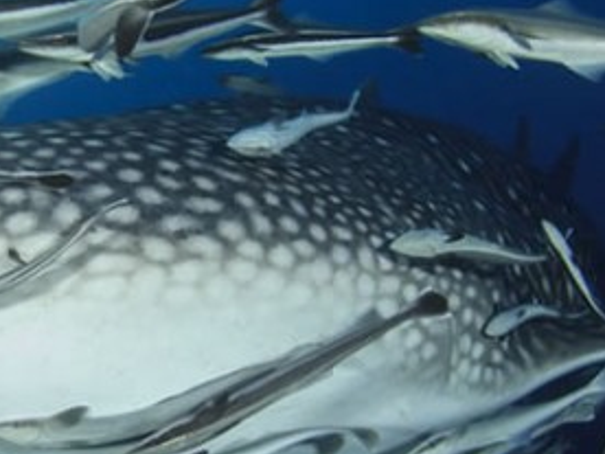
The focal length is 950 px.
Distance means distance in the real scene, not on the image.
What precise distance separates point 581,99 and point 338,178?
201 ft

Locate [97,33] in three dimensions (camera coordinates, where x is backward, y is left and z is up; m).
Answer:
(-3.01, 0.66, 0.63)

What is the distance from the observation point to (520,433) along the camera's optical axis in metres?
4.24

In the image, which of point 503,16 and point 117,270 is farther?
point 503,16

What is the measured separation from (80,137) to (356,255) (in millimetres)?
1053

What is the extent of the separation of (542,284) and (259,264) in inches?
79.2

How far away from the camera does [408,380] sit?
3593 millimetres

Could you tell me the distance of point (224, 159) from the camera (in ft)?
11.4

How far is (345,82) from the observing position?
6673cm

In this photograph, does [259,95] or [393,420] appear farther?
[259,95]

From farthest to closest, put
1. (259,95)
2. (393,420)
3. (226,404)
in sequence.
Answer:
(259,95) > (393,420) > (226,404)

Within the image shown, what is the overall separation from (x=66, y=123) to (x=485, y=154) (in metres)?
2.89

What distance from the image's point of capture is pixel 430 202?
4213 mm

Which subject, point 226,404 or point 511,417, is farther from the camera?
point 511,417

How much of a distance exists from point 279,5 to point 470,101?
65.3 metres

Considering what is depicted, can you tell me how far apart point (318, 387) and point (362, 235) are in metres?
0.58

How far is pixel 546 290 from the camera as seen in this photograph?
4.74 meters

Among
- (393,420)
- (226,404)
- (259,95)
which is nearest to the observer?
(226,404)

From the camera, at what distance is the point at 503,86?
215 feet

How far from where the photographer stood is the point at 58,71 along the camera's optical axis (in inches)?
145

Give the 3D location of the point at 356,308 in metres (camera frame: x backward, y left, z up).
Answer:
(-3.36, -0.17, -0.27)

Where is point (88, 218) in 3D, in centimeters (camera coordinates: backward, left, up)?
(-278, 63, 3)

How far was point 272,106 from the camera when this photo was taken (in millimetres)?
4873
